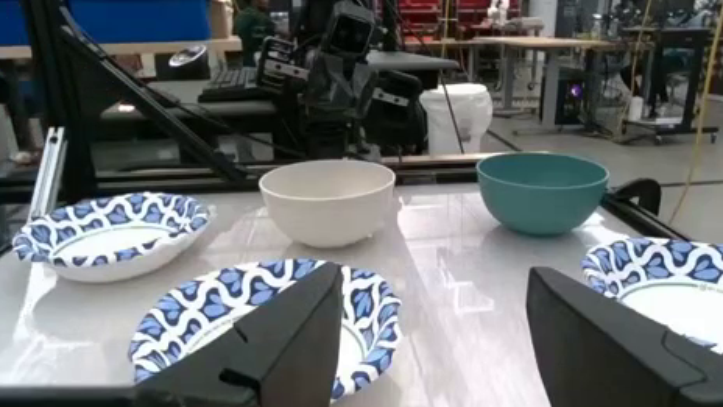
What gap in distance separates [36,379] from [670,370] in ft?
1.34

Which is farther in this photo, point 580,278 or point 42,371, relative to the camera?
point 580,278

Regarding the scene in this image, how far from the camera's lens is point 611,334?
7.3 cm

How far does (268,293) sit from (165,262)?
14.8cm

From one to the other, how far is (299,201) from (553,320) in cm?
44.1

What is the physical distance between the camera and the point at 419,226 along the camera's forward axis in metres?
0.58

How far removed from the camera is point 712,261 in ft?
1.39

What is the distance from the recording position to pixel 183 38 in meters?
2.59

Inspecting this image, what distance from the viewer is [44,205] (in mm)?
598

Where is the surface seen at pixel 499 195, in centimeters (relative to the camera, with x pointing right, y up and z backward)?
(15.4, 0.9, -55.7)

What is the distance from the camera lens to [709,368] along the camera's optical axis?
0.06m

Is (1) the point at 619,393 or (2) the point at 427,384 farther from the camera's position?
(2) the point at 427,384

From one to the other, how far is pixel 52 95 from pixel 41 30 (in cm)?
8.2

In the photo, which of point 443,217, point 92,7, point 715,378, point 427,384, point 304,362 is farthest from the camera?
point 92,7

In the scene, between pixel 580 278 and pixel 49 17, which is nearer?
pixel 580 278

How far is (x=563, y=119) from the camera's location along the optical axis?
427.3cm

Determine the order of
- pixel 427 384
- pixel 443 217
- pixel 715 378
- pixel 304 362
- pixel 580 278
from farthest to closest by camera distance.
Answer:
1. pixel 443 217
2. pixel 580 278
3. pixel 427 384
4. pixel 304 362
5. pixel 715 378

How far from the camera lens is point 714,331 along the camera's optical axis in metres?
0.36

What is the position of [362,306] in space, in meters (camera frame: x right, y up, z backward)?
(0.001, -0.082, -0.405)

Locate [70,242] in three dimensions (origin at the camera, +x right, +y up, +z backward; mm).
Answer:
(-309, -42, -550)

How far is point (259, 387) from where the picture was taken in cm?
6.2

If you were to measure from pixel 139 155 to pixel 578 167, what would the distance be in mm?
692

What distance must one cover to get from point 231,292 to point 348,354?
12.2cm
